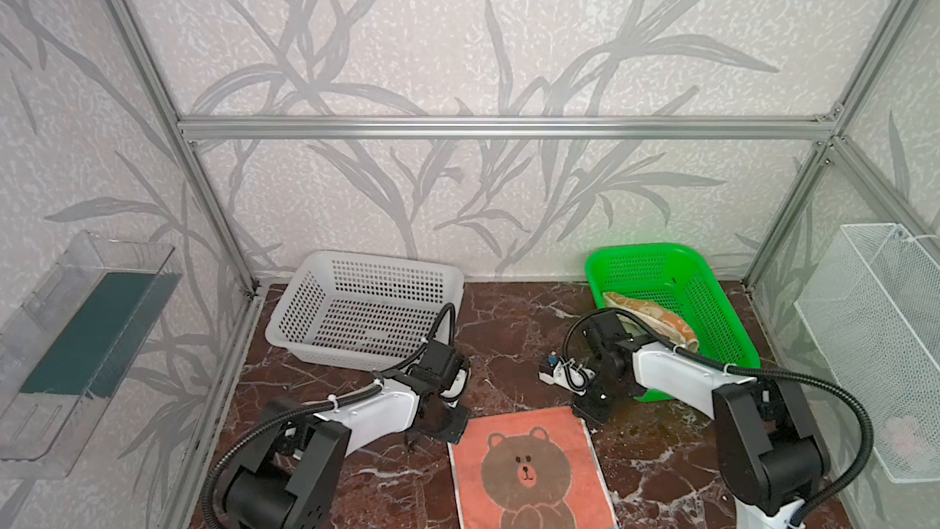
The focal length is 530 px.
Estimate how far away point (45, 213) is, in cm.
70.2
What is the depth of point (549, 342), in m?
1.139
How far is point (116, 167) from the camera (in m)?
0.838
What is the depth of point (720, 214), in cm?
115.4
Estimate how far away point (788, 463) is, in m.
0.551
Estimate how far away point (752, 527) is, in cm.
58.6
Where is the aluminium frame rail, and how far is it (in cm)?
(189, 127), 95.9 cm
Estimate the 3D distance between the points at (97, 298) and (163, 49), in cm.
43.1
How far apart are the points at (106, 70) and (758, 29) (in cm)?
103.6
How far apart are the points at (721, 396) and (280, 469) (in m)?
0.458
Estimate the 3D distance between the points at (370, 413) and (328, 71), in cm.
63.4
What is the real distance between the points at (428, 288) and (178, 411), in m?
0.546
